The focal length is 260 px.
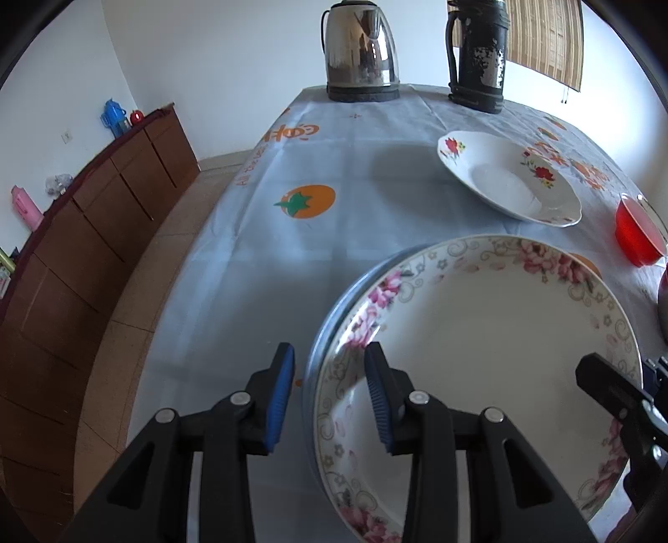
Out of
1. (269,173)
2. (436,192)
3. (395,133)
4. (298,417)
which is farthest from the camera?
(395,133)

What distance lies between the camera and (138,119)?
1.305 metres

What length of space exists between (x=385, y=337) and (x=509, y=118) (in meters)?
0.584

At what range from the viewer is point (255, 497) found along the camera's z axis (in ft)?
0.336

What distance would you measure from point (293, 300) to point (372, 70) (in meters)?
0.495

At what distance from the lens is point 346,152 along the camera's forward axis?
0.928 feet

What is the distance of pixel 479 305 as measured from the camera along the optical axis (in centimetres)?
13.6

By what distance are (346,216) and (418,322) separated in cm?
11.6

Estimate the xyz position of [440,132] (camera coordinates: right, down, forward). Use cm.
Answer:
(16.9, -22.8, 30.3)

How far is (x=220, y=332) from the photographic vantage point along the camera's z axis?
0.165m

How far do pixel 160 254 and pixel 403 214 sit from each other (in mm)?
1788

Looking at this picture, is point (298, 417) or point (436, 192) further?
point (436, 192)

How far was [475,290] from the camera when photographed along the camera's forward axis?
0.448 ft

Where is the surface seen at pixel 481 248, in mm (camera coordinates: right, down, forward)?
(92, -22, 131)

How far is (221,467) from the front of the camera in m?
0.048

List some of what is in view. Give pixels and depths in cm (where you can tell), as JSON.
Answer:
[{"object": "red bowl", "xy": [637, 234]}, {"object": "brown sideboard", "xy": [105, 209]}, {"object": "table", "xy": [292, 272], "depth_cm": 18.7}, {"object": "blue-grey dish", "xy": [331, 321], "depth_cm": 12.2}, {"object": "steel kettle", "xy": [361, 63]}, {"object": "dark flask", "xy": [478, 59]}]

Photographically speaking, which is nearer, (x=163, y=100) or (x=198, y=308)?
(x=198, y=308)

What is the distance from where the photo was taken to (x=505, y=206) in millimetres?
203
